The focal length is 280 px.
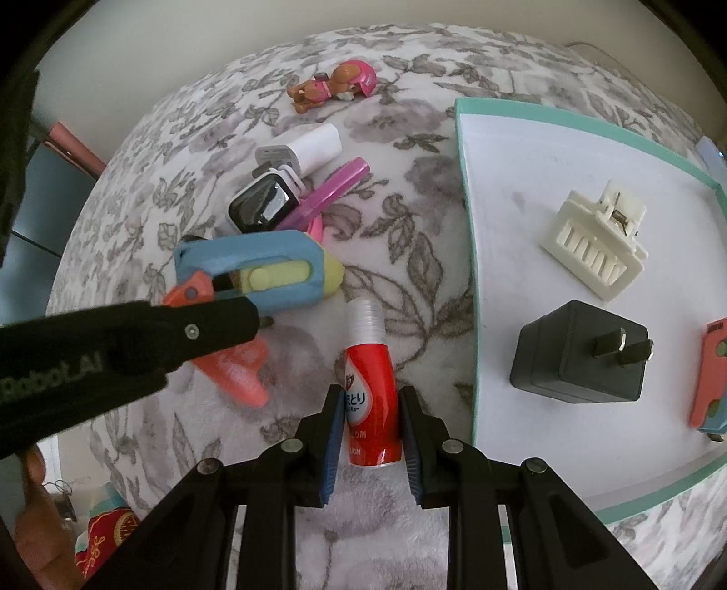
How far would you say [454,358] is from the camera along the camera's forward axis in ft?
0.41

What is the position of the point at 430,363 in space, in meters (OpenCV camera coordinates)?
(0.029, 0.020, 0.128)

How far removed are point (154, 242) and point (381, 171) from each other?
224mm

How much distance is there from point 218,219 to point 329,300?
0.409 feet

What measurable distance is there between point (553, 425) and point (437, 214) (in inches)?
4.97

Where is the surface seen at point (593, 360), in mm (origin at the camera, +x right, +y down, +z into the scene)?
(69, 12, 64)

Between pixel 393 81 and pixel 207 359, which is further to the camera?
pixel 393 81

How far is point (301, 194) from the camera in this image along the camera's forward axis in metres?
0.15

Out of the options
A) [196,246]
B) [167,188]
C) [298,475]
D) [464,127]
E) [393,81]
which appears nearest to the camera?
[298,475]

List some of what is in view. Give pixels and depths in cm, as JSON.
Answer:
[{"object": "black plug", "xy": [577, 358], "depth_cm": 6.7}, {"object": "red tube", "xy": [369, 376], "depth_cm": 11.1}, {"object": "teal-rimmed white tray", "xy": [500, 228], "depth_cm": 13.2}]

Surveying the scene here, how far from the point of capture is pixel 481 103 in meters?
0.13

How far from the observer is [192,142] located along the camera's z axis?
0.24 metres

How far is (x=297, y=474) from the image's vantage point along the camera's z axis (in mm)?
69

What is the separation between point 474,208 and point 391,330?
0.268 feet

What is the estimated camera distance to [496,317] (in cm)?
12.3

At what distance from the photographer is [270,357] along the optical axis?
0.15m

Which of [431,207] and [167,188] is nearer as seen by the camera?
[431,207]

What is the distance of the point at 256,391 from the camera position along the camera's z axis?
0.12m
